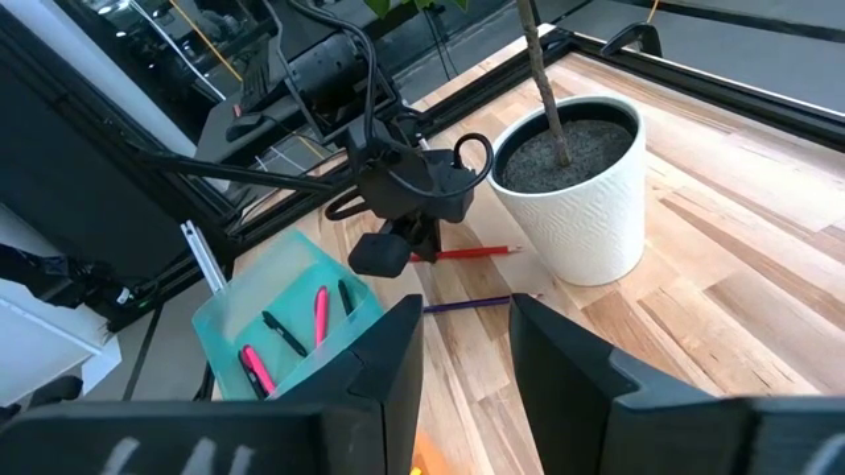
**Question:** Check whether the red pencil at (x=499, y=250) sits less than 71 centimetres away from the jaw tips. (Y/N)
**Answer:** Y

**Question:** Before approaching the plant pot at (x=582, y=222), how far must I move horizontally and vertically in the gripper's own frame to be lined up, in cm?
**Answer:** The sideways and vertical offset from the gripper's axis to the plant pot at (x=582, y=222) is 10.9 centimetres right and 5.1 centimetres down.

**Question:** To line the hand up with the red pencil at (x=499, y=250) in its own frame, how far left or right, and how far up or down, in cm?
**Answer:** It's 7.0 centimetres right and 13.3 centimetres down in the gripper's frame.

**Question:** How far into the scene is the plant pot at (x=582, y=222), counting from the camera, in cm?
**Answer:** Roughly 33.7 centimetres from the viewpoint.

